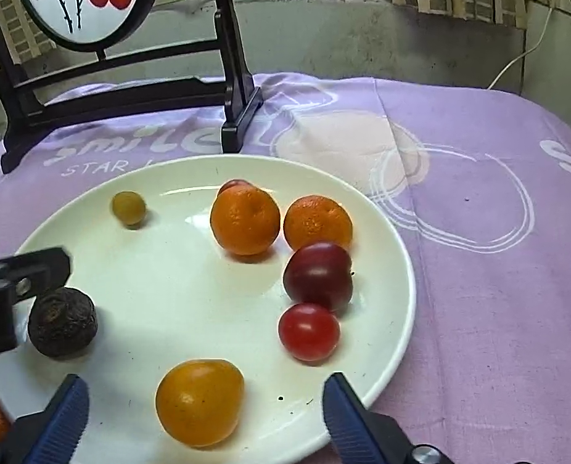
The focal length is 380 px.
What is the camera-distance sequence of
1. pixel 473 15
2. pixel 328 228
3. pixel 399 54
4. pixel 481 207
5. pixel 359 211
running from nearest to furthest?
pixel 328 228 → pixel 359 211 → pixel 481 207 → pixel 473 15 → pixel 399 54

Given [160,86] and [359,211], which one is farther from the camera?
[160,86]

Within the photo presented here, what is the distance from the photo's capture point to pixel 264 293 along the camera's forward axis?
0.226 meters

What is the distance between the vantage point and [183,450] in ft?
0.476

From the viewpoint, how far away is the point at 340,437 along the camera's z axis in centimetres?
9.6

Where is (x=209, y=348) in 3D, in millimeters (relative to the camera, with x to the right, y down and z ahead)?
(-40, 63, 195)

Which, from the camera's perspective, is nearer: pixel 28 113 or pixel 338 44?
pixel 28 113

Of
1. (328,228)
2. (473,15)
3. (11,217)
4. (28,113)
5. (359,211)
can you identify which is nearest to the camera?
(328,228)

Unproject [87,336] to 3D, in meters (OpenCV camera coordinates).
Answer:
(-0.108, 0.057, 0.182)

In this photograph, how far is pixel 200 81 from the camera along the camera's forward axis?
42.1cm

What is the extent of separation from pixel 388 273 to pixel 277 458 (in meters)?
0.124

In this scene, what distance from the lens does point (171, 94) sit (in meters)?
0.432

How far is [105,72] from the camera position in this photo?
1.041 metres

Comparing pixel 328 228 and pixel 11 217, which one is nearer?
pixel 328 228

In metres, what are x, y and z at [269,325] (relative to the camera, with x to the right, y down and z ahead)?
(-0.008, 0.052, 0.207)

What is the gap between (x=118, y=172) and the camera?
35.5 centimetres

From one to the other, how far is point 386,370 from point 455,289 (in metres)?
0.096

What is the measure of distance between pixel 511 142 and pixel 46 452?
0.454 meters

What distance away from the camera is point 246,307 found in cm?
21.7

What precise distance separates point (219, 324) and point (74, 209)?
154 millimetres

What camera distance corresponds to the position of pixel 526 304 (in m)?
0.205

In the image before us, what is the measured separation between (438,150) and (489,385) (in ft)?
0.793

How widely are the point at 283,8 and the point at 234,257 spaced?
34.96 inches
